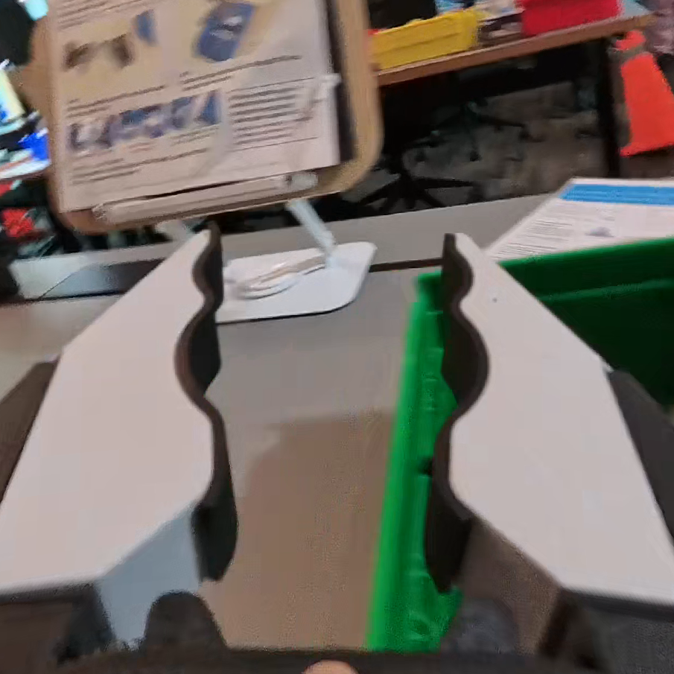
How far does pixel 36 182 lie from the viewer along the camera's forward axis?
2.346 m

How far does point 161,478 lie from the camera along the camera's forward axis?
75mm

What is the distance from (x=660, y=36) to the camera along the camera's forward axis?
415.4 cm

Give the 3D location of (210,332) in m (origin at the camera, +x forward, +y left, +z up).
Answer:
(0.107, 0.022, 0.001)

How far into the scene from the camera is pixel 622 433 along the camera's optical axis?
8.2cm

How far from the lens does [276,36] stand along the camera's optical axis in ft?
1.632

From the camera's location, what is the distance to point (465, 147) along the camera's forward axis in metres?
3.694

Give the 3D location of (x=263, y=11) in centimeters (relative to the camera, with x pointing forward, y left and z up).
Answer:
(50.0, 6.4, 28.5)

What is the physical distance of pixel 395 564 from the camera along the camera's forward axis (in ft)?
0.653

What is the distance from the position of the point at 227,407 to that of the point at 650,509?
17.02 inches

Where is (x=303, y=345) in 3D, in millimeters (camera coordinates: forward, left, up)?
(541, 30, -5)

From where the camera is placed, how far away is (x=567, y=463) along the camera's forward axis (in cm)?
7.7

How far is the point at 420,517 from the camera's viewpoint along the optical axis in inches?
9.50
